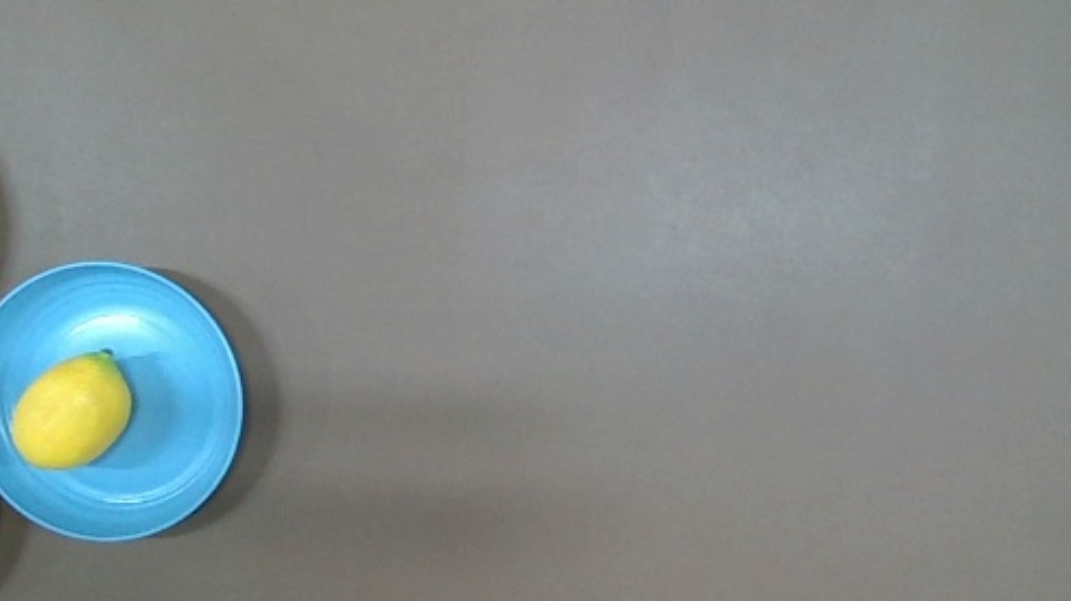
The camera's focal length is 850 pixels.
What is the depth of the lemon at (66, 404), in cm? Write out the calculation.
Real size ≈ 6.8 cm
Opposite edges: (48, 368), (93, 458)
Size in pixels = √((93 − 48)² + (458 − 368)²) = 101 px
Distance = focal length × real size / size in pixels = 850 × 6.8 / 101 = 57.2 cm
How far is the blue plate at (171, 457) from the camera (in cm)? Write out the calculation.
Real size ≈ 19.9 cm
Opposite edges: (103, 263), (103, 540)
Size in pixels = 540 − 263 = 277 px
Distance = focal length × real size / size in pixels = 850 × 19.9 / 277 = 61.1 cm
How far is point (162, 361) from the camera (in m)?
0.61
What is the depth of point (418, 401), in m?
0.61
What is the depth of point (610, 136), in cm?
59.5
